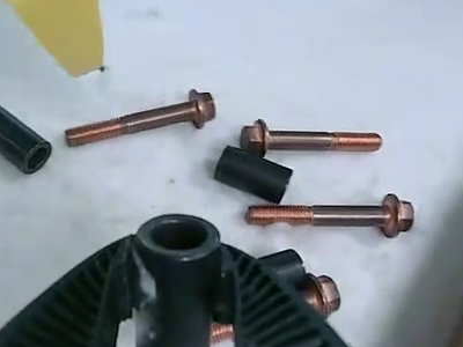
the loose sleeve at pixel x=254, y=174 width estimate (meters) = 0.016
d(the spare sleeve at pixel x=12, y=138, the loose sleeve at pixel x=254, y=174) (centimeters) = 10.8
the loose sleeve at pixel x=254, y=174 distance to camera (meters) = 0.234
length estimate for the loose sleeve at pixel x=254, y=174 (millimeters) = 33
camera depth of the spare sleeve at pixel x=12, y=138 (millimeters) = 229
